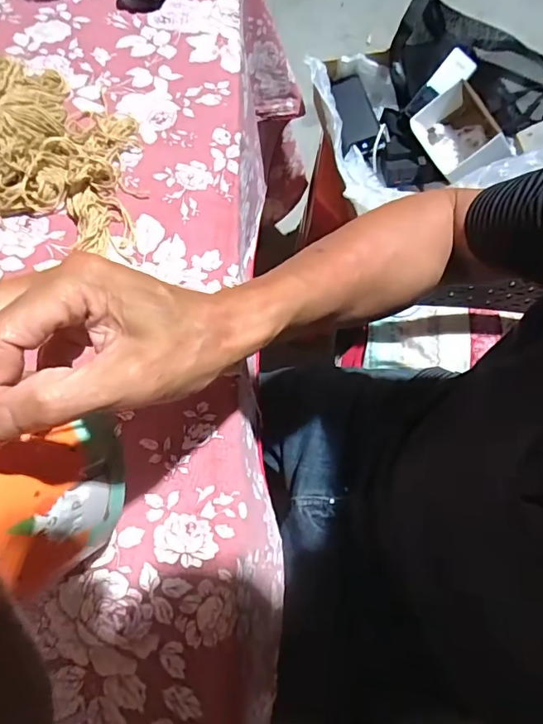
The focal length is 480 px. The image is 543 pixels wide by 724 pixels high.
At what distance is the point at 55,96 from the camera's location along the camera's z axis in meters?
0.473

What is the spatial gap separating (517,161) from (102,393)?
63.4 centimetres

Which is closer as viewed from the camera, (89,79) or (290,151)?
(89,79)

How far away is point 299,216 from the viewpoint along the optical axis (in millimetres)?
1257

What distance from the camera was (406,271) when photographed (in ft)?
1.129

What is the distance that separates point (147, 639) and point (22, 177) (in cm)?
39.6

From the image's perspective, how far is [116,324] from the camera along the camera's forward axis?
214 mm

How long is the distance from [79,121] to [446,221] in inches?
14.50

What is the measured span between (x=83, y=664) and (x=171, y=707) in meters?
0.066

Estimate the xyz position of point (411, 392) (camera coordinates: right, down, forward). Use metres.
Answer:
(0.174, 0.035, 0.590)

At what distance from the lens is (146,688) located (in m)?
0.333

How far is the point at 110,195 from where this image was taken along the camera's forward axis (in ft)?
1.448

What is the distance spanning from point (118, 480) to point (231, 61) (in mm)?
444

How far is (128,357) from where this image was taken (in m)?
0.209

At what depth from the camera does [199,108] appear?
0.475 meters

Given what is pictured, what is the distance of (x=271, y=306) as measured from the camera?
10.54 inches

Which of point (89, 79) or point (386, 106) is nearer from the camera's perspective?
point (89, 79)

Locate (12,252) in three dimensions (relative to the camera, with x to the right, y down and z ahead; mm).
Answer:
(-237, -102, 432)

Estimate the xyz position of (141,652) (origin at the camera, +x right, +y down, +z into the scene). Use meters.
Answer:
(-0.088, 0.196, 0.340)

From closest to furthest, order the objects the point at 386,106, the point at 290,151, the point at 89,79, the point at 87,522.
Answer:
1. the point at 87,522
2. the point at 89,79
3. the point at 386,106
4. the point at 290,151

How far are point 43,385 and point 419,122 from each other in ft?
2.302

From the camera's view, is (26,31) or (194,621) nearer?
(194,621)

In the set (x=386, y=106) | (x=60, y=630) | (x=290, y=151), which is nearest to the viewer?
(x=60, y=630)
